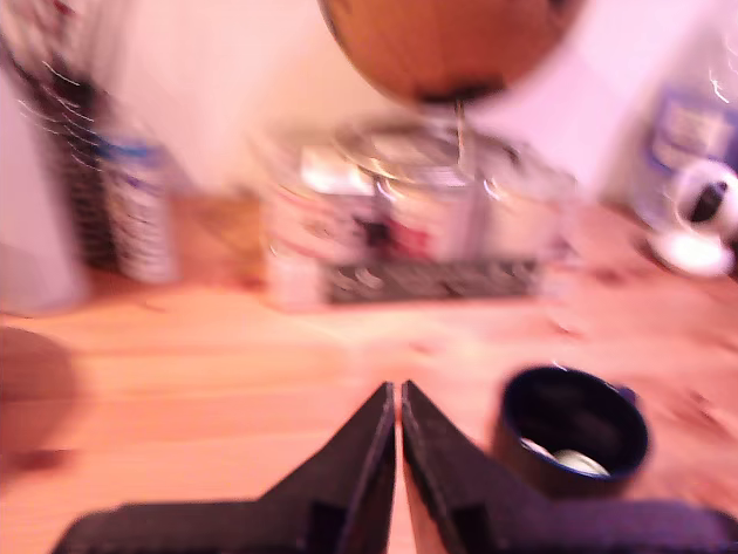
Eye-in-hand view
<question>Who's closer to the camera, the spot at pixel x=371, y=196 or the spot at pixel x=389, y=138?</question>
<answer>spot at pixel x=371, y=196</answer>
<question>How far does the spot at pixel x=202, y=189 lie from the point of view of this shot (metres)? Digits only.</question>
<answer>0.720</answer>
<question>Is the spot at pixel x=678, y=206 more than 0.9 m from where the picture was taken? Write 1 for yes and 0 for no.</question>
<answer>0</answer>
<question>Next, the distance between the spot at pixel x=453, y=350 and the spot at pixel x=678, y=206. Use metres. Digits only.</question>
<answer>0.367</answer>
<question>Tell me how far into the scene the spot at pixel x=132, y=525 sits, measured from the camera. Use metres. Digits only.</question>
<answer>0.057</answer>
<question>Say the depth of the spot at pixel x=453, y=350. Use metres. Digits only.</question>
<answer>0.479</answer>
